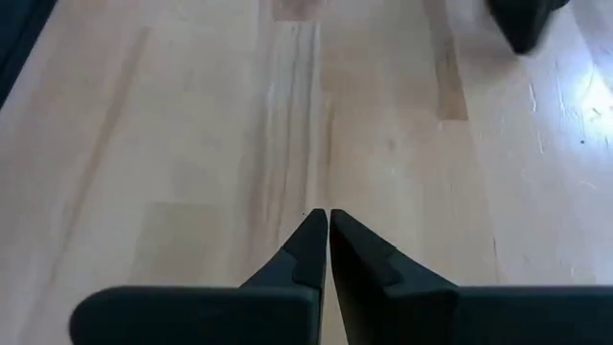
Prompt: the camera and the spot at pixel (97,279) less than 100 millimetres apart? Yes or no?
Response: No

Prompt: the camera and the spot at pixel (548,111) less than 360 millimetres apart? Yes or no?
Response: Yes

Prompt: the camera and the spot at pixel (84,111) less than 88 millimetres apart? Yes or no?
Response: No

